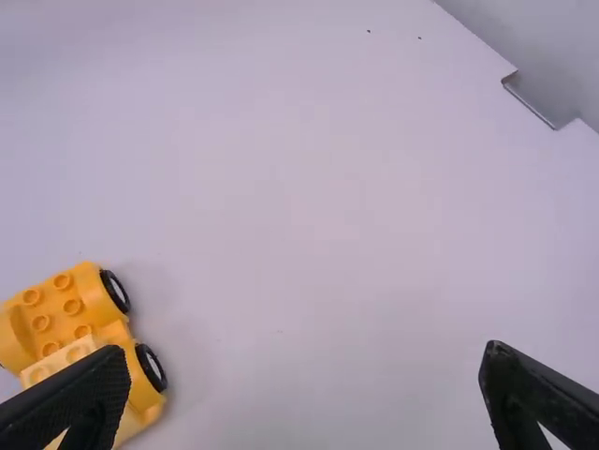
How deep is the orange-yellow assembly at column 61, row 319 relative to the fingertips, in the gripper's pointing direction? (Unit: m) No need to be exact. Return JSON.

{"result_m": 0.07}

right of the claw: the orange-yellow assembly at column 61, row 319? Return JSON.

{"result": false}

